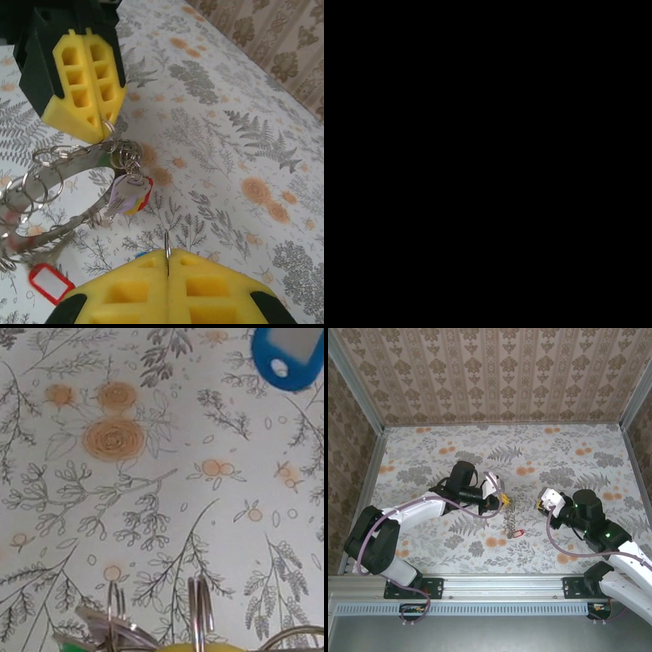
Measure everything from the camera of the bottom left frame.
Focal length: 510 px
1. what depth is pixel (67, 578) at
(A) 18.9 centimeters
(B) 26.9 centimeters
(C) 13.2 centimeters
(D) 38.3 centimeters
B
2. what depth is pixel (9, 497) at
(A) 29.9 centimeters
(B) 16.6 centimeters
A
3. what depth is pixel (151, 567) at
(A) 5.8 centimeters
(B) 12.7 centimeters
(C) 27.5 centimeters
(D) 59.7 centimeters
C
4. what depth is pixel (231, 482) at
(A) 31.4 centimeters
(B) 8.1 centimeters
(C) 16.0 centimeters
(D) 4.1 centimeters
A
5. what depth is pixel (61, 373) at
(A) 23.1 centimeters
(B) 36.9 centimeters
B
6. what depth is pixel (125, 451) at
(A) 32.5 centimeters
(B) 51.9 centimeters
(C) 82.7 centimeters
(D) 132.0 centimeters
A
